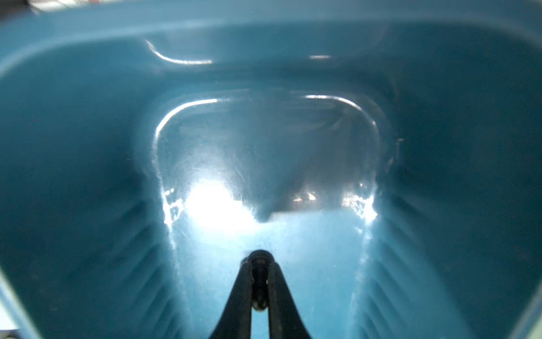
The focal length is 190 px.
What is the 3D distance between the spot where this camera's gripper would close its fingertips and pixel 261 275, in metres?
0.008

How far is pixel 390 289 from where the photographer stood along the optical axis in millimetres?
115

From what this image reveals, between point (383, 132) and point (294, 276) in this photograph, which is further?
point (294, 276)

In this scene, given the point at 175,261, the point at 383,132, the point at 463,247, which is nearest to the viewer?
the point at 463,247

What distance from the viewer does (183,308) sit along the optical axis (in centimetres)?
14.5

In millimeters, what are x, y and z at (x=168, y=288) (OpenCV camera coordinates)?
(-65, 81, 133)

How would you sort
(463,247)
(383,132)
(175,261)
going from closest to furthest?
(463,247)
(383,132)
(175,261)

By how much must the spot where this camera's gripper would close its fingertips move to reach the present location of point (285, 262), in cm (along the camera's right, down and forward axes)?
(1.8, 1.3, 3.8)

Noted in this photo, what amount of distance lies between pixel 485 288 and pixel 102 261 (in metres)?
0.152

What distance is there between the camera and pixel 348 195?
0.373ft

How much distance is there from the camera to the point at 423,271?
91 millimetres

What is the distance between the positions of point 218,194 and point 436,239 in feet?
0.357

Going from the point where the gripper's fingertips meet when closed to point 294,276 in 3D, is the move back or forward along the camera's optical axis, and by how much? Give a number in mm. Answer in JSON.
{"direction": "forward", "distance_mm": 42}

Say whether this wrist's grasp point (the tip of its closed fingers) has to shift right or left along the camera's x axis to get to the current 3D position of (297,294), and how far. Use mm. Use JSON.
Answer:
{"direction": "right", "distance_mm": 28}

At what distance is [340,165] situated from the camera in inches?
4.24

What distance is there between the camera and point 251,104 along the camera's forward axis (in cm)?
9.7

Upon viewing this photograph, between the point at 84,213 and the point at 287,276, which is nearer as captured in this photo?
the point at 84,213

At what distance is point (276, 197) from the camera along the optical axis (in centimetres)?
11.5

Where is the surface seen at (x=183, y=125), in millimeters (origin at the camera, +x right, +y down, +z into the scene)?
(-42, -20, 102)

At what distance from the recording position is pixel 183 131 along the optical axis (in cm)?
10.3

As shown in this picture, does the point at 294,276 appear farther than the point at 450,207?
Yes

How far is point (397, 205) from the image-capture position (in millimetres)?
104

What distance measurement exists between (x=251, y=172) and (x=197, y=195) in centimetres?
3.6

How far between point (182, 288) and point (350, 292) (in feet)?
0.405

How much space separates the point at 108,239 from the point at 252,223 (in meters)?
0.074

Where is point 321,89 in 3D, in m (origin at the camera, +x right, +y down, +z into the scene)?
(0.029, -0.035, 0.093)

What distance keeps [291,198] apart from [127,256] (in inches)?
3.69
